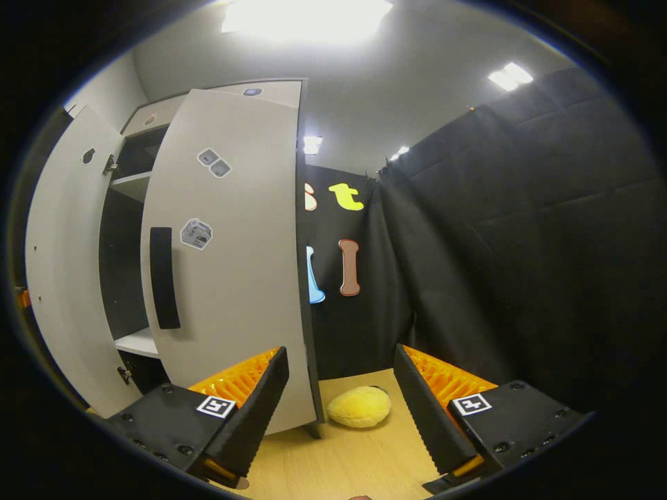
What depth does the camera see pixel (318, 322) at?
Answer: 41.5 inches
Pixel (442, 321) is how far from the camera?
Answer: 37.2 inches
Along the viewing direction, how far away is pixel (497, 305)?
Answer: 27.4 inches
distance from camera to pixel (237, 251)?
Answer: 13.5 inches
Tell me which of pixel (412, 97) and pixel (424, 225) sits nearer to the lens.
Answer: pixel (424, 225)
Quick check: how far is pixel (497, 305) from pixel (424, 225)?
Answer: 24.7 inches
